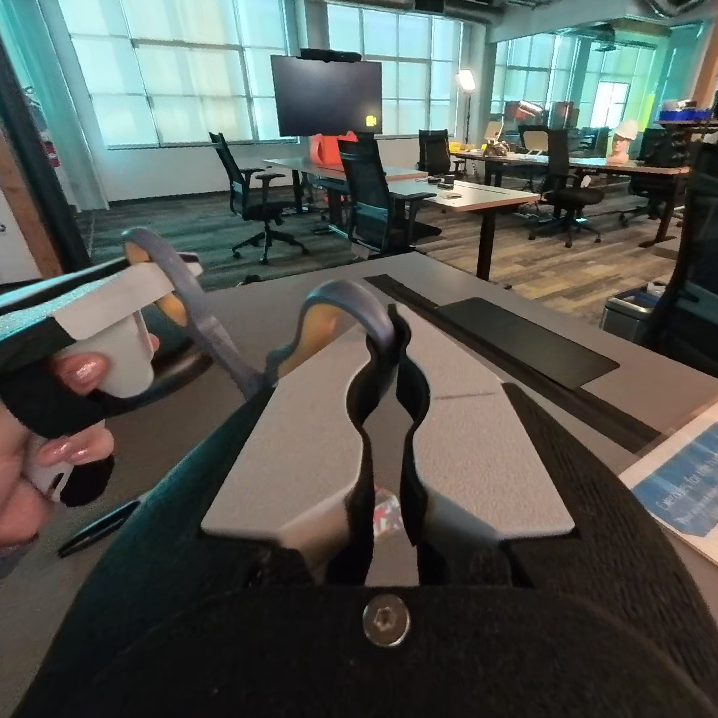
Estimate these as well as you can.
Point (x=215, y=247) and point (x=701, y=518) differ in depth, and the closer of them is point (x=701, y=518).
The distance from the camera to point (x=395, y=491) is thirty-two centimetres.
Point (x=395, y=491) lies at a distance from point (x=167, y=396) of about twenty-eight centimetres.
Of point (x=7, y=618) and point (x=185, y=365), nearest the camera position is point (x=7, y=618).
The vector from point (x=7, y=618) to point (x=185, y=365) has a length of twenty-six centimetres.
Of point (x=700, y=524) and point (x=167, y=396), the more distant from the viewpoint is point (x=167, y=396).
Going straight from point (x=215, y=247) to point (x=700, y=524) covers four hundred twenty-nine centimetres.
